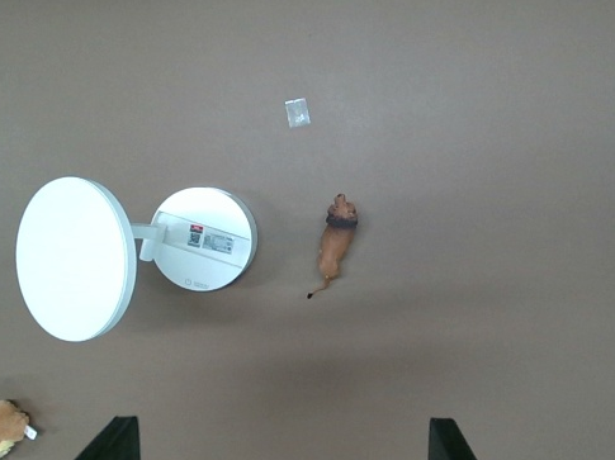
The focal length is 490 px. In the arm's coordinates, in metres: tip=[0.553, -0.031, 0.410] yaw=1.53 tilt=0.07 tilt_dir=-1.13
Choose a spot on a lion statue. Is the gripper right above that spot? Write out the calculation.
Lion statue: pixel (337, 242)
Spot straight below the gripper: (329, 259)
Gap right in the picture ≈ 0.010 m
Gap up in the picture ≈ 0.019 m
Picture right, in the arm's axes = (cos(yaw), sin(yaw)) = (cos(1.53), sin(1.53)) = (0.041, 0.999)
Picture up, in the arm's axes = (-sin(yaw), cos(yaw)) = (-0.999, 0.041)
Move = gap right × picture right + gap up × picture up = 0.010 × (0.041, 0.999) + 0.019 × (-0.999, 0.041) = (-0.019, 0.011) m
Target = tip + move = (0.553, -0.031) + (-0.019, 0.011) = (0.534, -0.020) m
Distance to move = √((-0.019)² + 0.011²) = 0.022 m
Lined up (within 0.02 m)? 0.022 ≥ 0.02, so no
